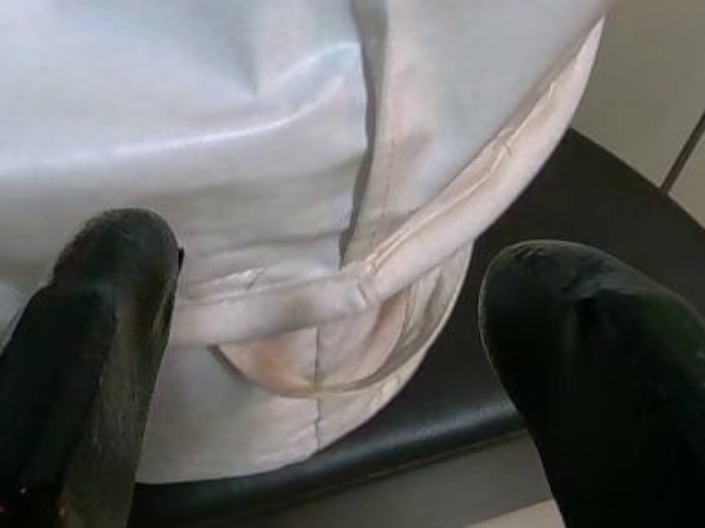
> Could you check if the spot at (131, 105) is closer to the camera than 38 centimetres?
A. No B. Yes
B
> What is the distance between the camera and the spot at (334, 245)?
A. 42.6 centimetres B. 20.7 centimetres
B
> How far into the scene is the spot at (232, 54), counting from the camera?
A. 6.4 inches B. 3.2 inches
A
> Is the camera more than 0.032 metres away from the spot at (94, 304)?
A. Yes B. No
A
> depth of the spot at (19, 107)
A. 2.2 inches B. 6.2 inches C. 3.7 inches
B
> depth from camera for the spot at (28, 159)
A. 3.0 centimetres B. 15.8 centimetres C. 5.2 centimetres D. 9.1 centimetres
B
